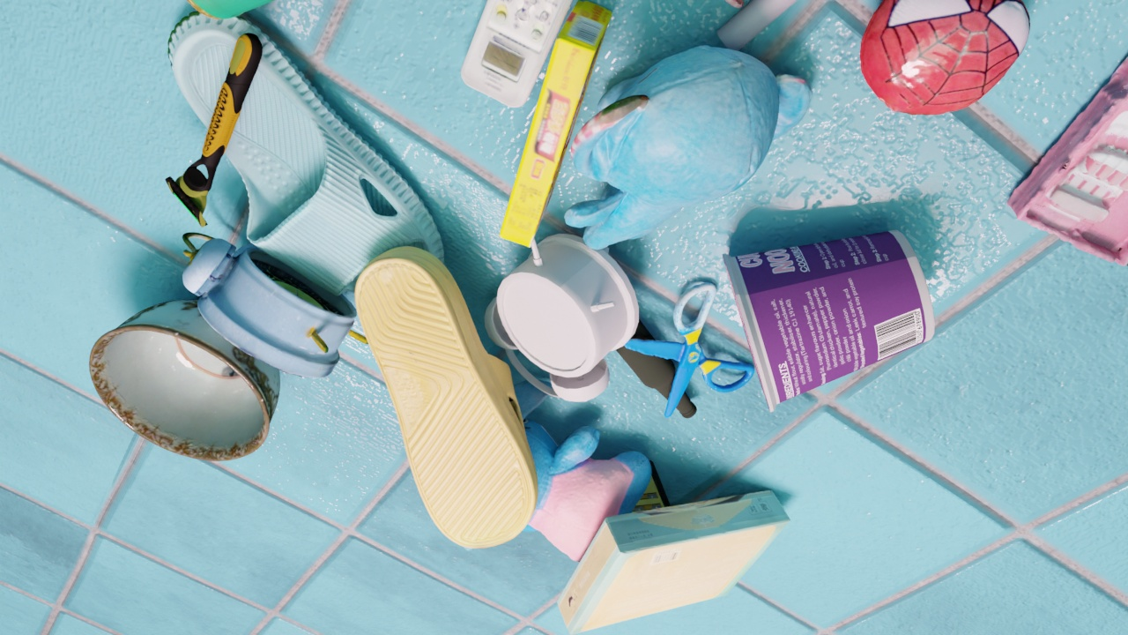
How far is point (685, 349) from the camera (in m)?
0.665
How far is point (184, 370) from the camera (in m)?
0.686
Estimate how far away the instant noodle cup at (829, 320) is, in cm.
59.5
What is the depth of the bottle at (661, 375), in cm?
69.4
